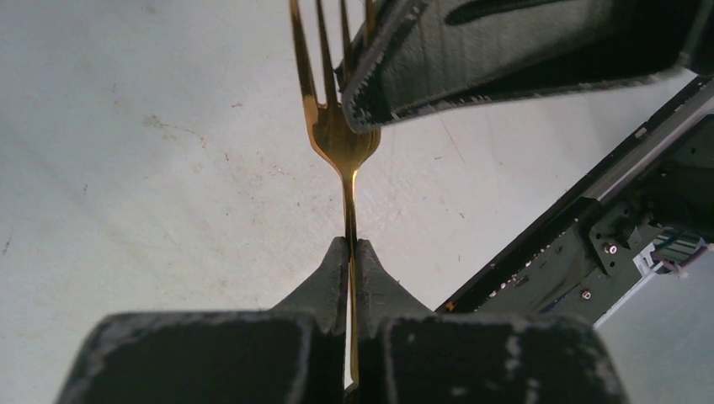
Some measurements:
Prompt: Please report the distance between the lens and the surface at (280, 116).
A: 266 millimeters
B: 123 millimeters
C: 578 millimeters
D: 1254 millimeters
Response: A: 266 millimeters

Prompt: I want to know how far the surface at (44, 296) is from the camera.
A: 245 millimeters
B: 370 millimeters
C: 560 millimeters
D: 846 millimeters
Response: A: 245 millimeters

Prompt: How much more remote from the camera is the surface at (119, 135) than the surface at (597, 20)?
A: 274 millimeters
B: 491 millimeters
C: 153 millimeters
D: 878 millimeters
Response: C: 153 millimeters

